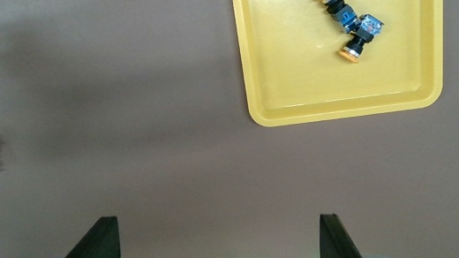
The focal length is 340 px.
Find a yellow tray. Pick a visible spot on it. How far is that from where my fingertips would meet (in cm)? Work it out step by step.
Where the fingertips would meet: pixel (219, 221), depth ≈ 16.4 cm
Yellow tray: pixel (297, 81), depth ≈ 61.0 cm
Ahead = object depth − fingertip depth = 61.0 − 16.4 = 44.6 cm
Right of the fingertips ≈ 11.0 cm
Down from the fingertips ≈ -8.7 cm
Distance = √(ahead² + right² + down²) = √(44.6² + 11.0² + (-8.7)²) = 46.8 cm
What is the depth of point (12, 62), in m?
0.620
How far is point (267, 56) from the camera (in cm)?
60.0
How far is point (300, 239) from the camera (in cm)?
69.4
